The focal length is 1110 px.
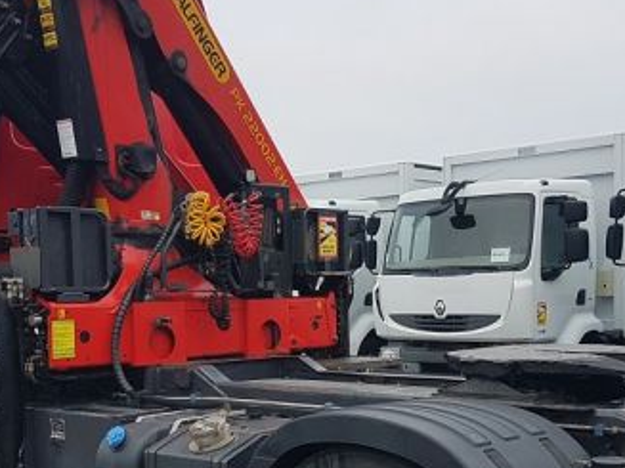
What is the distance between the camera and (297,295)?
6.29 metres

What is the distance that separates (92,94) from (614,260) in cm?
645

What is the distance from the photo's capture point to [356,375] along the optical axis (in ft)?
17.8

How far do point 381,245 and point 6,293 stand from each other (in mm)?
9323

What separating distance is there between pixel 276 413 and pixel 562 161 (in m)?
8.37

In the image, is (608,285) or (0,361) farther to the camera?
(608,285)

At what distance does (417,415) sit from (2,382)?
7.70ft

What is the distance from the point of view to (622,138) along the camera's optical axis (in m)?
11.9

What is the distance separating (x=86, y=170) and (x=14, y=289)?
88 centimetres

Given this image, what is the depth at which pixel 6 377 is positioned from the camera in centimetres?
506

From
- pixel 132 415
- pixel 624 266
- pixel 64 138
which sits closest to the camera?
pixel 132 415

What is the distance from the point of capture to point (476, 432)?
11.1 ft

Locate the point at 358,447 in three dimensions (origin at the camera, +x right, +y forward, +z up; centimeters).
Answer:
(15, 355, -69)

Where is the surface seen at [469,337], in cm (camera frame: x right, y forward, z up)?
(155, 1095, -102)

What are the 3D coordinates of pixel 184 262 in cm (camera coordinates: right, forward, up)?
(-65, 566, -15)

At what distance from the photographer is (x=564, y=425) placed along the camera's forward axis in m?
3.79

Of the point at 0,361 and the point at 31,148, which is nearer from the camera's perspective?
the point at 0,361

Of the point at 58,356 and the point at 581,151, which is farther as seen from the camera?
the point at 581,151

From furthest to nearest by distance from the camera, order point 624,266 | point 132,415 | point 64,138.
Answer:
point 624,266, point 64,138, point 132,415

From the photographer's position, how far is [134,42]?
5.91 metres

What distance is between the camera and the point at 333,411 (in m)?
3.63

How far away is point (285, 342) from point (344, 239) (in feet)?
2.68

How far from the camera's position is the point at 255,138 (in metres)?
6.48
